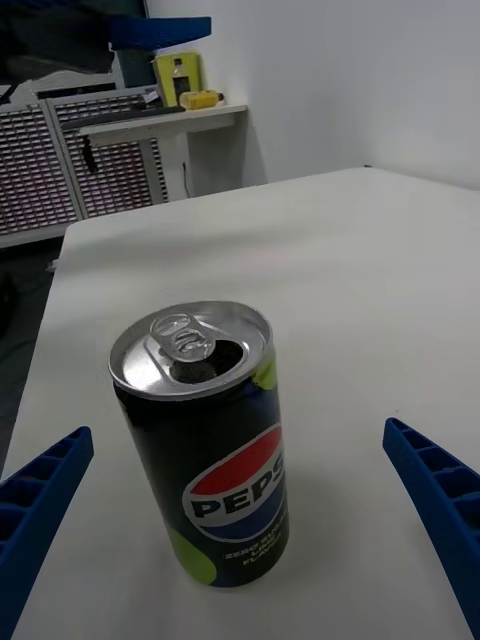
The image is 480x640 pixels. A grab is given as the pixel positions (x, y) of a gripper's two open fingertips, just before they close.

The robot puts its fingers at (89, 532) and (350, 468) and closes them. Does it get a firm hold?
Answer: No

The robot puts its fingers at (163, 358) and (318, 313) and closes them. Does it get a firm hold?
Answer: No

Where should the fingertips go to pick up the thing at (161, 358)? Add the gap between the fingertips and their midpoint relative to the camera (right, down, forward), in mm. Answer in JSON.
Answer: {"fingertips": [[98, 435], [305, 386]], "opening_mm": 74, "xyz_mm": [-11, 30, 137]}

